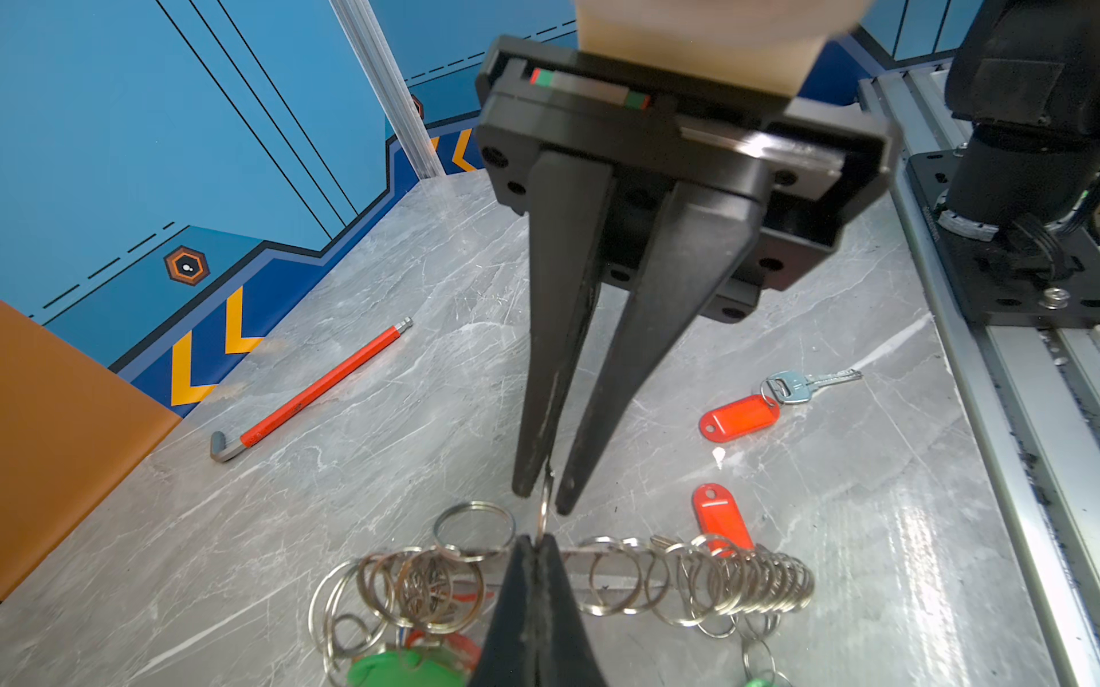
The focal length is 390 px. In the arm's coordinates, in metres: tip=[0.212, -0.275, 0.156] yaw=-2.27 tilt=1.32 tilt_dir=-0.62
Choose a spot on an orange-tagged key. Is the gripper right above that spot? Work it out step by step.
Orange-tagged key: at (738, 417)
Where the gripper would land: (623, 673)
Offset right in the image ≈ 0.096 m
Offset up in the image ≈ 0.115 m
Image right, in the arm's axes = (cos(yaw), sin(yaw)) = (cos(-2.27), sin(-2.27)) = (-0.644, -0.765)
Image up, in the arm's axes = (-sin(yaw), cos(yaw)) = (0.765, -0.644)
Move = offset right × image right + offset up × image up = 0.096 × (-0.644, -0.765) + 0.115 × (0.765, -0.644) = (0.026, -0.148) m
Target = tip + move = (0.212, -0.275) + (0.026, -0.148) = (0.238, -0.423) m
Length of the move = √(0.026² + (-0.148)²) = 0.150 m
Lined up (within 0.02 m)? 0.150 ≥ 0.02, so no
